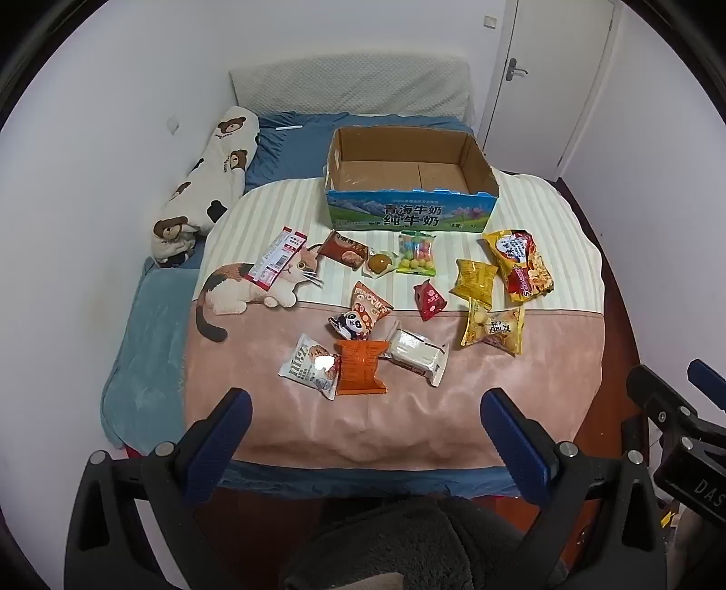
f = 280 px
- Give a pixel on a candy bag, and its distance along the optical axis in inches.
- x=415, y=254, 21 in
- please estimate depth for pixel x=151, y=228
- 32 in
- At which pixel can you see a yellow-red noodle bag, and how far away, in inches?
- x=522, y=265, 19 in
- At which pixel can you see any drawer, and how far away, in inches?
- drawer not found
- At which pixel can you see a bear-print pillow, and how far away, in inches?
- x=206, y=181, 37 in
